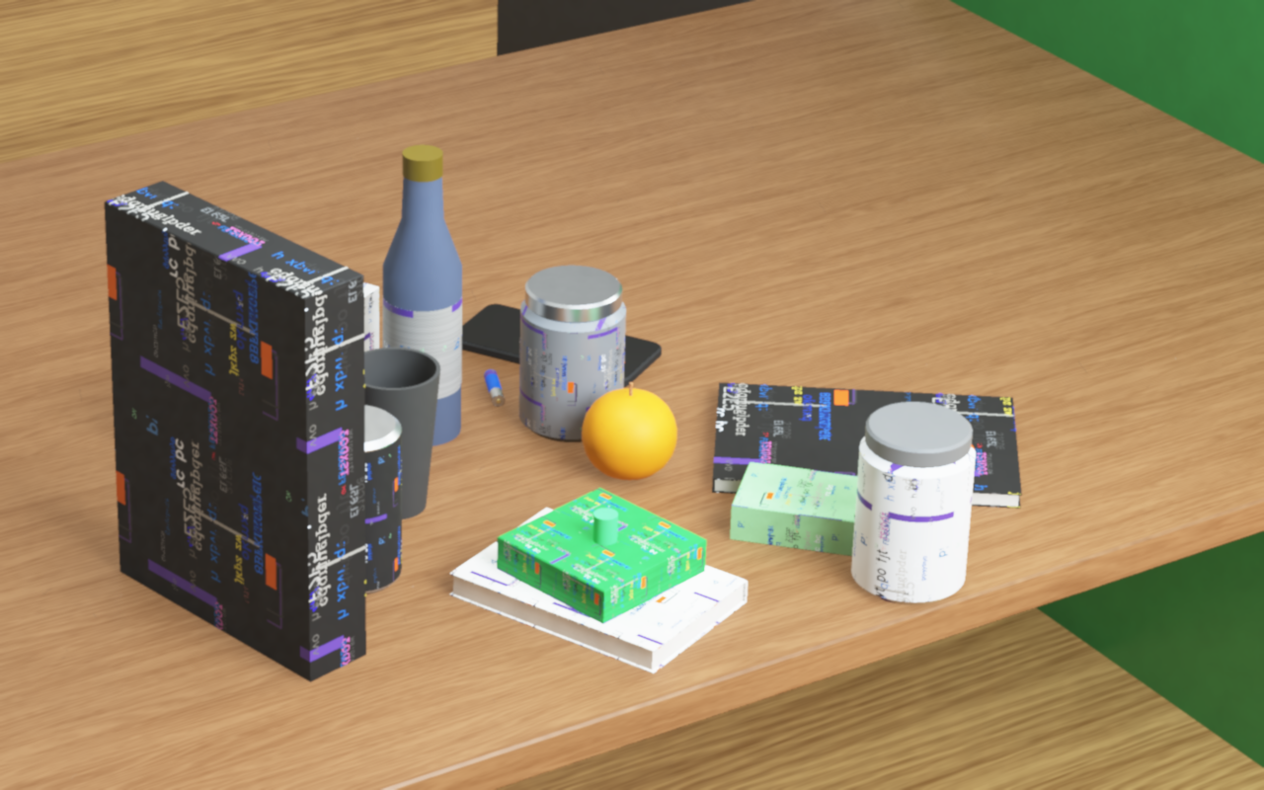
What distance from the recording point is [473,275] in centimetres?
296.7

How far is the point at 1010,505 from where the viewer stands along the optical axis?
2640mm

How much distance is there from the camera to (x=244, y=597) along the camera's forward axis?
7.933ft

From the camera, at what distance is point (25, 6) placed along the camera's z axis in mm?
5096

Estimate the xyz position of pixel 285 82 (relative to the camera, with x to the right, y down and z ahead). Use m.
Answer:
(-0.477, -0.431, 4.874)

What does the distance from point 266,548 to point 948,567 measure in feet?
1.590

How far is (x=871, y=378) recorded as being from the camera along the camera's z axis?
111.04 inches

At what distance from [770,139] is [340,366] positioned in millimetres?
1006

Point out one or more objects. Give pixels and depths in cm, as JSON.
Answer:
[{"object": "jar", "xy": [569, 348], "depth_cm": 266.6}, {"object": "battery", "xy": [494, 388], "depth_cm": 276.4}]

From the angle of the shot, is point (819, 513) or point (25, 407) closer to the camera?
point (819, 513)

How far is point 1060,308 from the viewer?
294.4 cm

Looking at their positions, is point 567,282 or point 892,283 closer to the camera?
point 567,282

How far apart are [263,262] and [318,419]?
0.108 metres

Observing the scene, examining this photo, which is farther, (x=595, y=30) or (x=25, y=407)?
(x=595, y=30)

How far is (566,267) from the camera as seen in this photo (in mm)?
2714

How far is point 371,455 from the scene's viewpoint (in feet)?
8.025

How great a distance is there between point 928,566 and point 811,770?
94.2 cm

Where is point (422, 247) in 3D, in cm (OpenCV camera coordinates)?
(-15.6, -11.0, 262.9)
